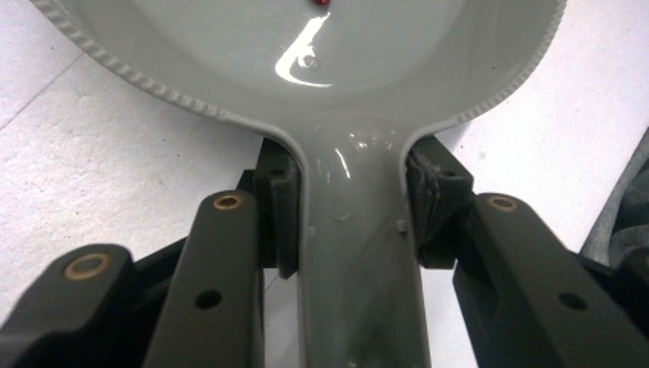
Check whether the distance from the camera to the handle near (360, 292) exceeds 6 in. no
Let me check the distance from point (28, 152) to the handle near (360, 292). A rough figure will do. Approximately 4 in.
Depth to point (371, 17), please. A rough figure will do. Close to 4 in.
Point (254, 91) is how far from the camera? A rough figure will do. I'd estimate 4 in.
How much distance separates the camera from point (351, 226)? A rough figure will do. Roughly 3 in.
